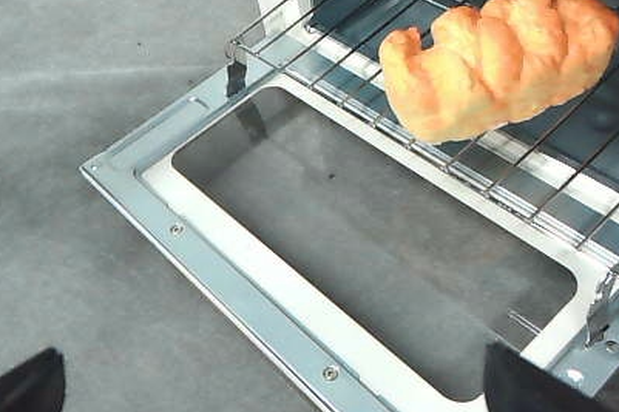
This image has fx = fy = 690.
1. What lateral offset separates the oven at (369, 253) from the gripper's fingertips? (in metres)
It comes to 0.05 metres right.
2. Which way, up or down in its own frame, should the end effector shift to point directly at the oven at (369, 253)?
Move down.
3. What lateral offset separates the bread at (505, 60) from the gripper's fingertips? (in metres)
It comes to 0.10 metres right.
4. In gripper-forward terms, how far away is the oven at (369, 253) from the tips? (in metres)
Still 0.25 metres.
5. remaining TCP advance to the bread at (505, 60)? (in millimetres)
Approx. 204 millimetres.
